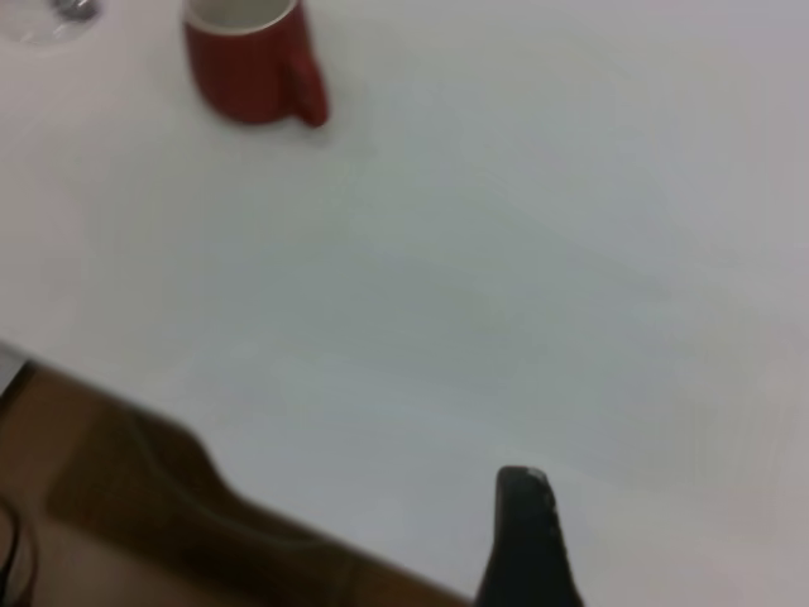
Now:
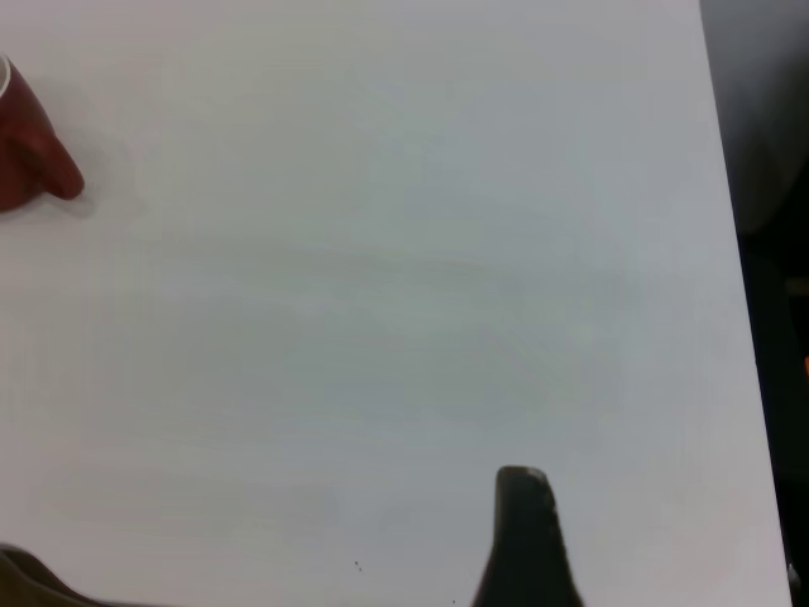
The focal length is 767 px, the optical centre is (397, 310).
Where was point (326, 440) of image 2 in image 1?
[489, 412]
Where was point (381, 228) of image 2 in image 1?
[593, 222]
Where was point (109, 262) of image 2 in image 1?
[332, 193]
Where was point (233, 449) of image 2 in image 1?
[401, 394]
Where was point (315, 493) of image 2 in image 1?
[467, 458]
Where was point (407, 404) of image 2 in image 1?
[577, 400]
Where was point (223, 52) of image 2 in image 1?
[482, 18]
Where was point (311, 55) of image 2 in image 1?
[567, 36]
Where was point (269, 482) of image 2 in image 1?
[427, 434]
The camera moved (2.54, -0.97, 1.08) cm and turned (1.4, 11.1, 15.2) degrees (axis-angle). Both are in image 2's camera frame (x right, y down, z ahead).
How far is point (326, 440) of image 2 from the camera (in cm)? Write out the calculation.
Same point in image 1: (489, 412)
Lens distortion: small
Corrected for the turn = (489, 412) rotated by (-1.4, -11.1, -15.2) degrees = (368, 422)
Shift in x = 368 - 326 = 42 px
Pixels from centre = 368 - 397 = -29 px
Depth = (focal length · move right - pixels from centre · move ahead) / shift = (767 · 2.54 - (-29) · 1.08) / 42 = (1948.18 - (-31.32)) / 42 = 1979.5 / 42 = 47.1 cm
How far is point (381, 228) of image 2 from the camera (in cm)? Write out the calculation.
Same point in image 1: (593, 222)
Lens distortion: small
Corrected for the turn = (593, 222) rotated by (-1.4, -11.1, -15.2) degrees = (415, 215)
Shift in x = 415 - 381 = 34 px
Pixels from centre = 415 - 397 = 18 px
Depth = (focal length · move right - pixels from centre · move ahead) / shift = (767 · 2.54 - 18 · 1.08) / 34 = (1948.18 - 19.44) / 34 = 1928.74 / 34 = 56.7 cm
